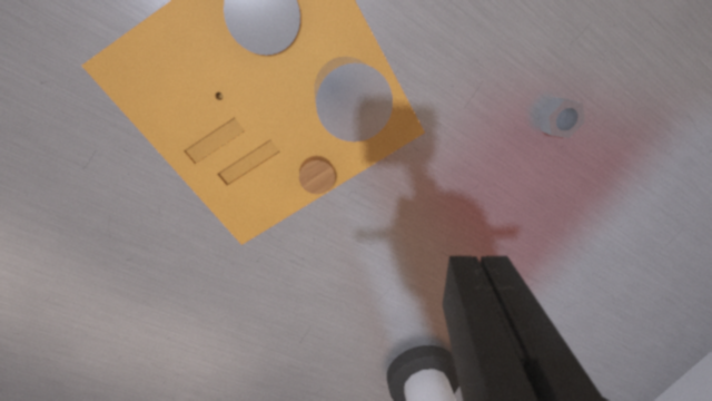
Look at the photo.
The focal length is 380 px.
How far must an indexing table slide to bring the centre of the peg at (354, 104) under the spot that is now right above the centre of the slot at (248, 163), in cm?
10

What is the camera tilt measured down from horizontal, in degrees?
65

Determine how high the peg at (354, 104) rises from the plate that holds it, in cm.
7

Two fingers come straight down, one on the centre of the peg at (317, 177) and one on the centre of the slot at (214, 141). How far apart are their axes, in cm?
9

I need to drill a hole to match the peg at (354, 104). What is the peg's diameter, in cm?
5

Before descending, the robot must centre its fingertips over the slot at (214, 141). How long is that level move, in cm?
12

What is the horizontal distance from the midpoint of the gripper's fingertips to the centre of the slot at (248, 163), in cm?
11

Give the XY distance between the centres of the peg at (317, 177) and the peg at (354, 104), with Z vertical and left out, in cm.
8

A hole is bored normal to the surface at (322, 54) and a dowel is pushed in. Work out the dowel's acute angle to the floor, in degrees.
90

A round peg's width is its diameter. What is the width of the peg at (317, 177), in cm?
3

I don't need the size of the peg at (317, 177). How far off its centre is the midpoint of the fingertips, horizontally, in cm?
7

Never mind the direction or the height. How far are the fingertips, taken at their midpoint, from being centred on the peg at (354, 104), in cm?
2

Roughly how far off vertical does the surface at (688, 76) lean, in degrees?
90

